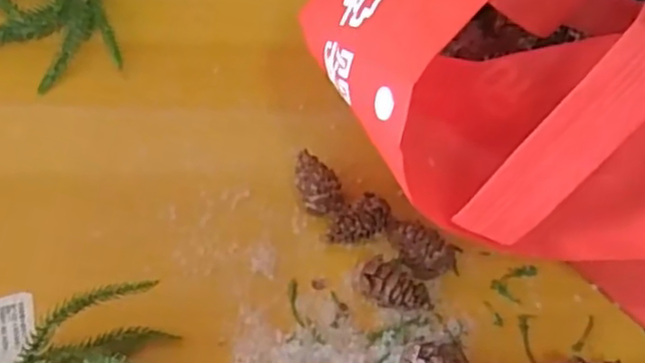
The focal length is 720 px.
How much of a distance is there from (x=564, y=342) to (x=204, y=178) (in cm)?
20.4

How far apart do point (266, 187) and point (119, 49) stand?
0.424ft

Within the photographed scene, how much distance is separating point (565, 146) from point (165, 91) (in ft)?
0.828

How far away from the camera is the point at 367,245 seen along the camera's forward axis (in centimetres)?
37.4

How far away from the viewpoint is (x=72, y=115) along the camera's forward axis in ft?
1.347

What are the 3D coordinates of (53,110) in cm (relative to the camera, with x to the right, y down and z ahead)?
(-15.5, -4.1, 41.3)

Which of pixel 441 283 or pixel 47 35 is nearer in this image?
pixel 441 283

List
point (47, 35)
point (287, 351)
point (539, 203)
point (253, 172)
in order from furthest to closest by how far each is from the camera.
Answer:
point (47, 35), point (253, 172), point (287, 351), point (539, 203)

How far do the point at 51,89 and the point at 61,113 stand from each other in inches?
0.70

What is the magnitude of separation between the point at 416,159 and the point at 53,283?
202mm

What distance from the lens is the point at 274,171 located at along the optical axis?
1.287 ft

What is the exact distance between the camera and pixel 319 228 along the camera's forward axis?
0.377m

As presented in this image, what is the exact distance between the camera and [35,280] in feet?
1.212

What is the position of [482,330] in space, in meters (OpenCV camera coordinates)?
(0.079, 0.073, 0.354)

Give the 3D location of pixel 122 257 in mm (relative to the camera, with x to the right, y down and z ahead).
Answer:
(-104, 39, 373)

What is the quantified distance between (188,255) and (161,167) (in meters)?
0.054

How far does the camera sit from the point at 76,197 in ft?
1.265

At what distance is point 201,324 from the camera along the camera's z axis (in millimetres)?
357

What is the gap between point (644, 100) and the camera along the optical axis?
0.728 feet

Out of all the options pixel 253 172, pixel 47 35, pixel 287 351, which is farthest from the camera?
pixel 47 35

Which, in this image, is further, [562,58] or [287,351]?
[287,351]

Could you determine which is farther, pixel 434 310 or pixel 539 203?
pixel 434 310

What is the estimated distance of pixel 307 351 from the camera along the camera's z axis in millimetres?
349
